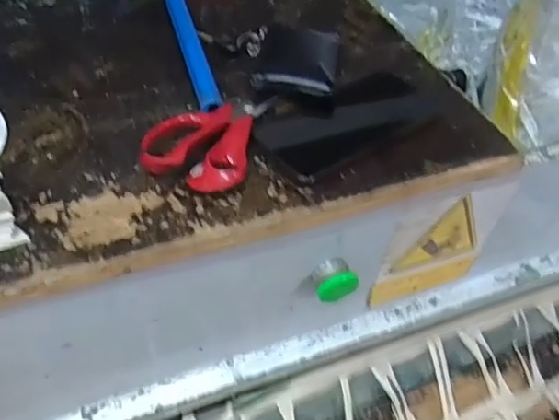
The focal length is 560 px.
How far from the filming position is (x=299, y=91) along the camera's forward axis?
48.6 centimetres

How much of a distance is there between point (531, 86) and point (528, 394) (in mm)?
345

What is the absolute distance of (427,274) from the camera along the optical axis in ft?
1.975

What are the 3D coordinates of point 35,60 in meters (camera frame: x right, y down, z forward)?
(-0.238, -0.145, 0.538)

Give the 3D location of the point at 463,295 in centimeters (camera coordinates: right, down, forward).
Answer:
(21.0, 9.7, 63.9)

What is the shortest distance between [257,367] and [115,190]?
247mm

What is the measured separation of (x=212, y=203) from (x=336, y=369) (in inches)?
11.73

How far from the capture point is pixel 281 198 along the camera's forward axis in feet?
1.391

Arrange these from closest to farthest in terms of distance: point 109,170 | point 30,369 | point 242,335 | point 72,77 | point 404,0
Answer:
point 109,170 < point 72,77 < point 30,369 < point 242,335 < point 404,0

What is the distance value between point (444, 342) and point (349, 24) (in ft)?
1.260

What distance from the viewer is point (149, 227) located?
39.7 centimetres

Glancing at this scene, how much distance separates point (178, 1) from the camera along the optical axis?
592mm

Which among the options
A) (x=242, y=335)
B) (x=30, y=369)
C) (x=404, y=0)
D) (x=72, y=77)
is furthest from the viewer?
(x=404, y=0)

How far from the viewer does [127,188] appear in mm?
423

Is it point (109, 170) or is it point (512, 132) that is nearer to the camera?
point (109, 170)

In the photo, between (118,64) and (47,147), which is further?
(118,64)

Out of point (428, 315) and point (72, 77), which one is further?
point (428, 315)

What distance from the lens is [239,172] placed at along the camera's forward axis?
16.46 inches

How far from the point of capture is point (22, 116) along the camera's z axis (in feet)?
1.560

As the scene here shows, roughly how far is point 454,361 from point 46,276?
0.482 m

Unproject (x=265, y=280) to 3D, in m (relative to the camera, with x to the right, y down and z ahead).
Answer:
(-0.017, 0.082, 0.649)

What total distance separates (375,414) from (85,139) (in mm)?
415

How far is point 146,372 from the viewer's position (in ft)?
2.003
